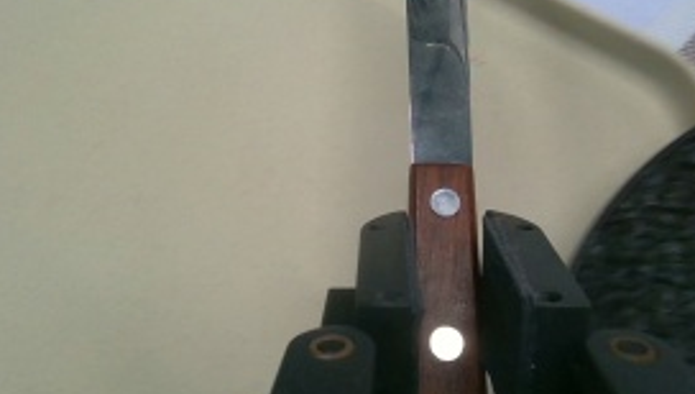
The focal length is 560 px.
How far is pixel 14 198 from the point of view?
0.700 feet

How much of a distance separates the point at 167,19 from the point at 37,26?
2.49 inches

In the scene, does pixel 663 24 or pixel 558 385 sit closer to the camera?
pixel 558 385

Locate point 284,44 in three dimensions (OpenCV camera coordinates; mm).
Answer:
(-23, -58, 219)

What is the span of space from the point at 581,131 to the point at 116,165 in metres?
0.162

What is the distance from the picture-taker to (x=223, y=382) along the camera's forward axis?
0.528 feet

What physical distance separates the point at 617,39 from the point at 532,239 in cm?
11.8

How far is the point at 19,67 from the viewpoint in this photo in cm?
24.8

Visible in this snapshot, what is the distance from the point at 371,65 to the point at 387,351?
0.147 m

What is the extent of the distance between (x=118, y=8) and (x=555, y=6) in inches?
7.15

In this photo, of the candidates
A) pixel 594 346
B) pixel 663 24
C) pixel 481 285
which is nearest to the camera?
pixel 594 346

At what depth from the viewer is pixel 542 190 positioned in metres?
0.165

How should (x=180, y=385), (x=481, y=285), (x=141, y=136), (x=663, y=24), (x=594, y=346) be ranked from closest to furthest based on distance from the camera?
(x=594, y=346) < (x=481, y=285) < (x=180, y=385) < (x=663, y=24) < (x=141, y=136)

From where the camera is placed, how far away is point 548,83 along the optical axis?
0.182 m

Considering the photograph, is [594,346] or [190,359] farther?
[190,359]

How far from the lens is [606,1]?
19.7 cm

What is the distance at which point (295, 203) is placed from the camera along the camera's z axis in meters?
0.184

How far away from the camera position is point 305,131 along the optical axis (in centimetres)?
19.7

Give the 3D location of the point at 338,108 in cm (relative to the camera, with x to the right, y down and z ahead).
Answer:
(-0.3, -3.1, 19.9)

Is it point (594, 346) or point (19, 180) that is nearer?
point (594, 346)

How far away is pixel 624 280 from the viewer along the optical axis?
0.420ft

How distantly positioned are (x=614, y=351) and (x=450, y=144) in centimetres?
5.0

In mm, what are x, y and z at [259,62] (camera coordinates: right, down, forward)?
(-33, -51, 218)
